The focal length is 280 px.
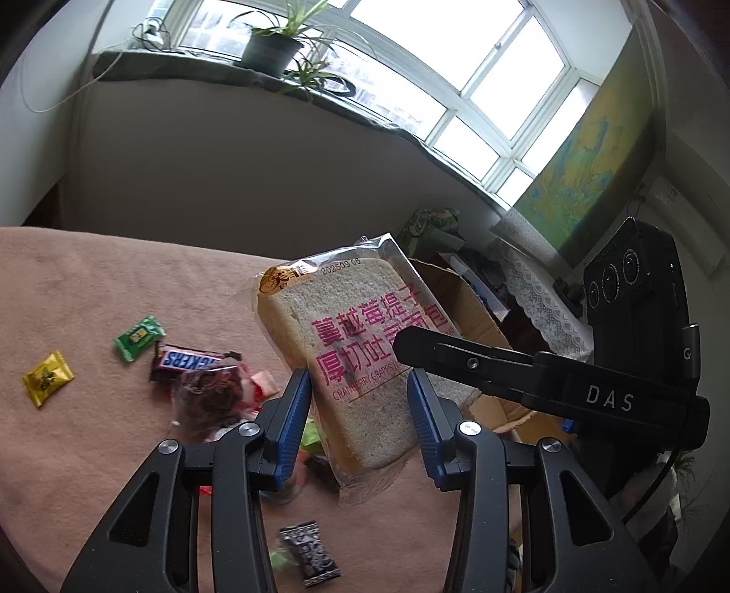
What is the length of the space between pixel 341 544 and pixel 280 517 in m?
0.05

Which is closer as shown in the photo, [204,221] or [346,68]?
[204,221]

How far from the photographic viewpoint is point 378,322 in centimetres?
13.4

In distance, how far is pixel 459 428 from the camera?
73 millimetres

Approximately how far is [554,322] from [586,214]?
3.268 feet

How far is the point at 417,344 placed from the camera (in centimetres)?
12.0

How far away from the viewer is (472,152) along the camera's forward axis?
1.69 m

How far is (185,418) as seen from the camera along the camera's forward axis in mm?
147

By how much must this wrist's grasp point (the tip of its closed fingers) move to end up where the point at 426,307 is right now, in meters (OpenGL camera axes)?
(0.037, 0.033, -0.019)

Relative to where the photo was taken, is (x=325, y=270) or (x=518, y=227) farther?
(x=518, y=227)

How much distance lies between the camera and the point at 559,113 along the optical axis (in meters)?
1.40

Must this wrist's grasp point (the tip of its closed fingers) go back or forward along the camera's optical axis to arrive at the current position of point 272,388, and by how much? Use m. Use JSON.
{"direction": "forward", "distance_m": 0.088}

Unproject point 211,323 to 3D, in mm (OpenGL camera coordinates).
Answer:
(-135, -18, -232)

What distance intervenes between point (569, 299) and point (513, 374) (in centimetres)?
141.0

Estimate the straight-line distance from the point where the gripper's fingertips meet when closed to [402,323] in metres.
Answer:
0.03

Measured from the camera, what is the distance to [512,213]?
105.0 cm

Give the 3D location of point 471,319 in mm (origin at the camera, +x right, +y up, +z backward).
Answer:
(184, -25, -433)

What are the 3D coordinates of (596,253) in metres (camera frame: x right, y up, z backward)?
(1.925, 0.407, -1.648)

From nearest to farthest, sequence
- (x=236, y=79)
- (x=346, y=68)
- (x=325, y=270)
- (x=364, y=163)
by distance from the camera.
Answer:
(x=325, y=270)
(x=236, y=79)
(x=364, y=163)
(x=346, y=68)

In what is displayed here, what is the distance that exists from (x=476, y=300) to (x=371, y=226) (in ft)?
1.89

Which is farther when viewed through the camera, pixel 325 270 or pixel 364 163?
pixel 364 163

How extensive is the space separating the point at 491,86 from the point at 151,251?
203.0 cm

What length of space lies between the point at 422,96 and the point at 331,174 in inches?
44.16

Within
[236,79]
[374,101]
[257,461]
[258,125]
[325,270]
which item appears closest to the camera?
[257,461]

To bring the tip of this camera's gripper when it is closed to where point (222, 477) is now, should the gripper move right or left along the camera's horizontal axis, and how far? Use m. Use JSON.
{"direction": "left", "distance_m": 0.034}

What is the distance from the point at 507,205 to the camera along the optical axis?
3.545ft

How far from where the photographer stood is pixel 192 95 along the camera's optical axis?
404 millimetres
